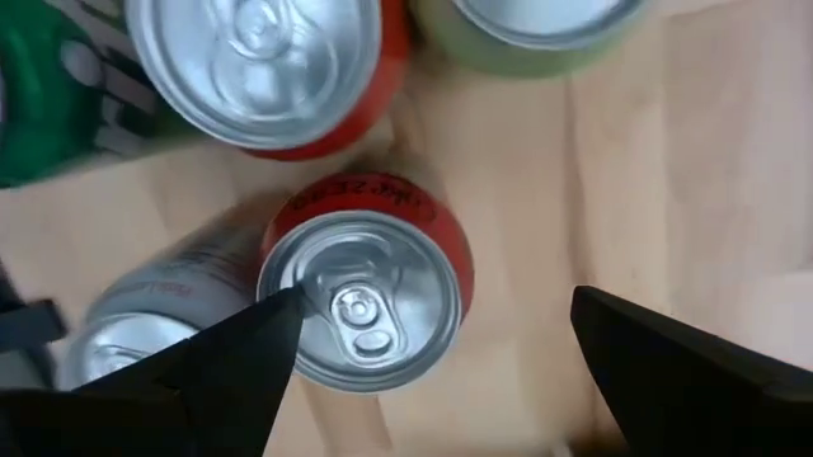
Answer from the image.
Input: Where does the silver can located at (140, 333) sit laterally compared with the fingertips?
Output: left: 3 inches
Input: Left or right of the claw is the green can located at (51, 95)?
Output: left
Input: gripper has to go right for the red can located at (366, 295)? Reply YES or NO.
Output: NO
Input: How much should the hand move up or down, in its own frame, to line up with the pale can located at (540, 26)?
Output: up: 3 inches
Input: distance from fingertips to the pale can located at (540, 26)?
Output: 3 inches
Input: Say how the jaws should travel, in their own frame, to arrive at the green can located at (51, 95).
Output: left: 4 inches, up: 2 inches, forward: 1 inch
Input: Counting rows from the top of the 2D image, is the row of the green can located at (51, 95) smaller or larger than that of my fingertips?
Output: smaller
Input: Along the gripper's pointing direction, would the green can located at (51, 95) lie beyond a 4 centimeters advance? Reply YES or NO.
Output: NO
